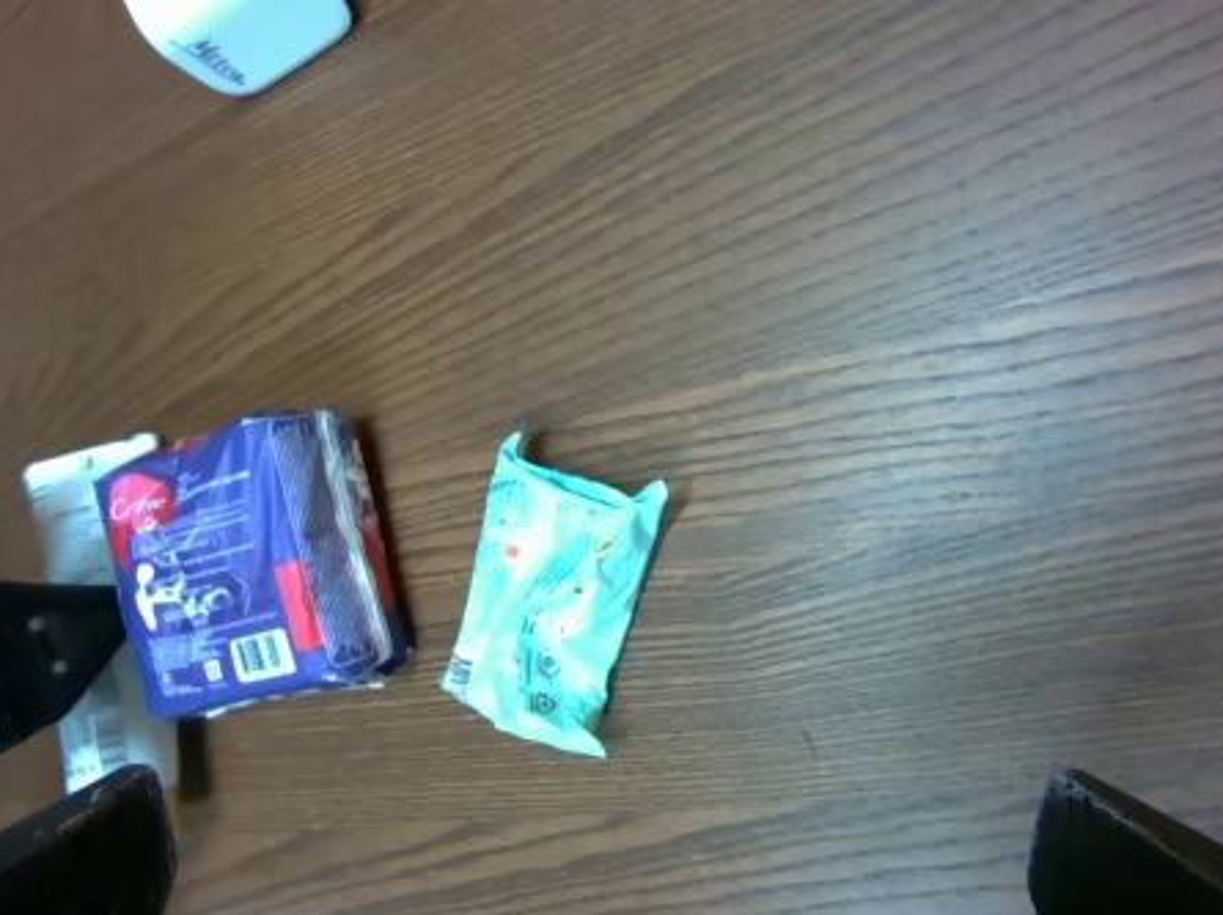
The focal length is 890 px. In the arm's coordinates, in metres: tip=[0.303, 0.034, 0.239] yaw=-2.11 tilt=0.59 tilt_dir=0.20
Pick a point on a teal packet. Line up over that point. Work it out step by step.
Teal packet: at (564, 550)
Where the gripper would land: (886, 585)
Gap right in the picture ≈ -0.116 m
Gap up in the picture ≈ 0.010 m
Picture right, in the arm's axes = (cos(yaw), sin(yaw)) = (cos(-2.11), sin(-2.11)) = (-0.513, -0.858)
Picture up, in the arm's axes = (-sin(yaw), cos(yaw)) = (0.858, -0.513)
Move = gap right × picture right + gap up × picture up = -0.116 × (-0.513, -0.858) + 0.010 × (0.858, -0.513) = (0.068, 0.094) m
Goal = tip + move = (0.303, 0.034) + (0.068, 0.094) = (0.371, 0.128) m
Distance to move = √(0.068² + 0.094²) = 0.116 m
Lined up before moving (within 0.02 m)? 0.116 ≥ 0.02, so no
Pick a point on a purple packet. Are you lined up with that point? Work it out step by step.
Purple packet: at (240, 517)
Where the gripper would land: (886, 585)
Gap right in the picture ≈ -0.255 m
Gap up in the picture ≈ 0.021 m
Picture right, in the arm's axes = (cos(yaw), sin(yaw)) = (cos(-2.11), sin(-2.11)) = (-0.513, -0.858)
Picture up, in the arm's axes = (-sin(yaw), cos(yaw)) = (0.858, -0.513)
Move = gap right × picture right + gap up × picture up = -0.255 × (-0.513, -0.858) + 0.021 × (0.858, -0.513) = (0.149, 0.208) m
Goal = tip + move = (0.303, 0.034) + (0.149, 0.208) = (0.452, 0.242) m
Distance to move = √(0.149² + 0.208²) = 0.256 m
Lined up (within 0.02 m)? 0.256 ≥ 0.02, so no
